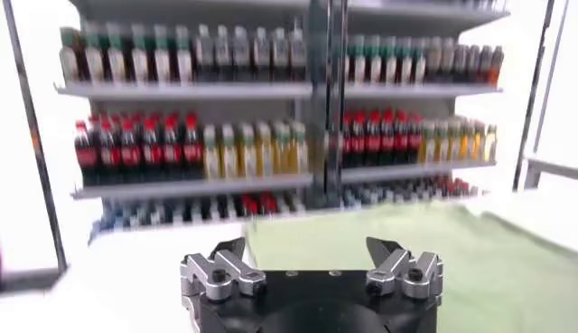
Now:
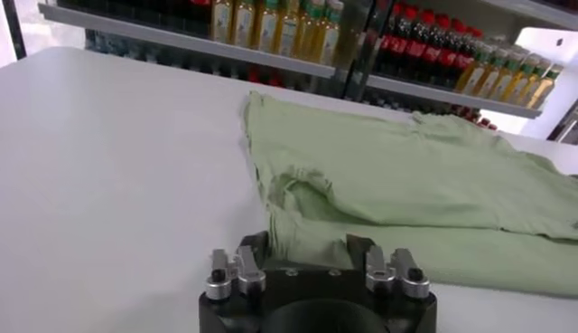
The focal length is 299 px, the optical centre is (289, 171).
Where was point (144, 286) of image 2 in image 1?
out of view
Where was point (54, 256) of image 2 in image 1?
out of view
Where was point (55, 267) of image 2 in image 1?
out of view
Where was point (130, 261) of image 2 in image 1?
out of view
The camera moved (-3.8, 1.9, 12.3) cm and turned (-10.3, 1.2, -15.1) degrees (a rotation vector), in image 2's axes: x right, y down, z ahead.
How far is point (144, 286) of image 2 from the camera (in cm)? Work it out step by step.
Same point in image 1: out of view, so can't triangulate
Estimated depth: about 18.0 cm
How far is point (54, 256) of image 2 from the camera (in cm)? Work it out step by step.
Same point in image 1: out of view, so can't triangulate
Estimated depth: about 18.1 cm
